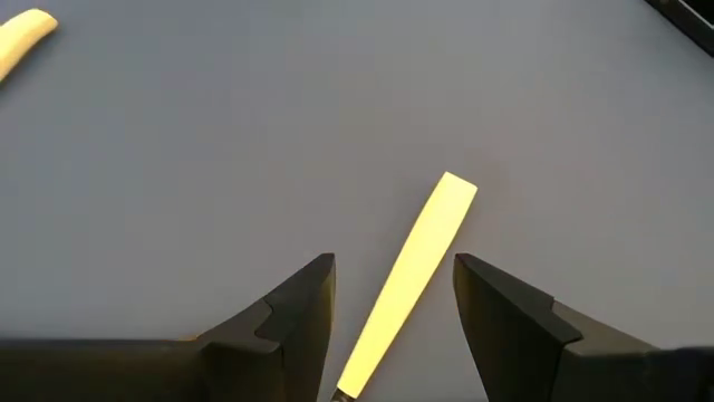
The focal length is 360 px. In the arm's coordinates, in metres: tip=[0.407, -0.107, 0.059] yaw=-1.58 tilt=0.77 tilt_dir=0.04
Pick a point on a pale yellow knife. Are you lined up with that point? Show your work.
Pale yellow knife: pixel (404, 283)
Going straight down, the gripper lands at: (390, 301)
Offset right in the picture ≈ 0.007 m
Offset up in the picture ≈ 0.008 m
Picture right, in the arm's axes = (cos(yaw), sin(yaw)) = (cos(-1.58), sin(-1.58)) = (-0.009, -1.000)
Picture up, in the arm's axes = (-sin(yaw), cos(yaw)) = (1.000, -0.009)
Move = offset right · picture right + offset up · picture up = 0.007 · (-0.009, -1.000) + 0.008 · (1.000, -0.009) = (0.008, -0.007) m
Goal = tip + move = (0.407, -0.107) + (0.008, -0.007) = (0.415, -0.114) m
Length of the move = √(0.008² + (-0.007)²) = 0.011 m
Lined up (within 0.02 m)? 0.011 < 0.02, so yes
